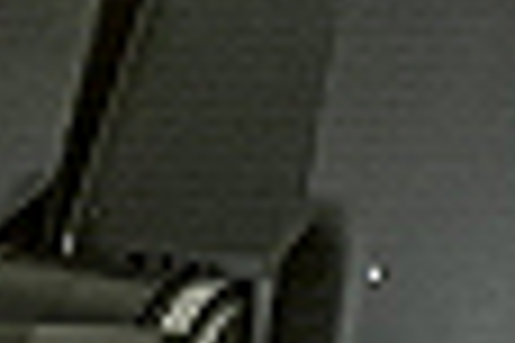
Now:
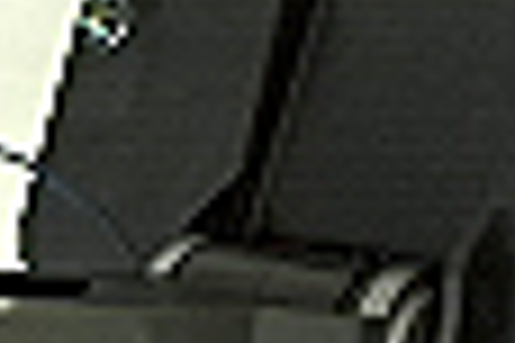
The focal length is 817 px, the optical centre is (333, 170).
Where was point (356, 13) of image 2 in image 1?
[182, 14]
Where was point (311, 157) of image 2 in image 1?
[129, 164]
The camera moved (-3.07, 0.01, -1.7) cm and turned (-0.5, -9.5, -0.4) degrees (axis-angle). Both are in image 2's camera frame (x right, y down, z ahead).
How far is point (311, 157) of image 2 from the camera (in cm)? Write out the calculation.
Same point in image 1: (129, 164)
Lens distortion: small
Corrected for the turn = (129, 164) rotated by (0.5, 9.5, 0.4) degrees = (268, 156)
Shift in x = 268 - 311 = -43 px
Pixels from centre = 268 - 333 = -65 px
Depth = (focal length * move right - pixels from centre * move ahead) / shift = (817 * (-3.07) - (-65) * (-1.7)) / (-43) = (-2508.19 - 110.5) / (-43) = -2618.69 / (-43) = 60.9 cm
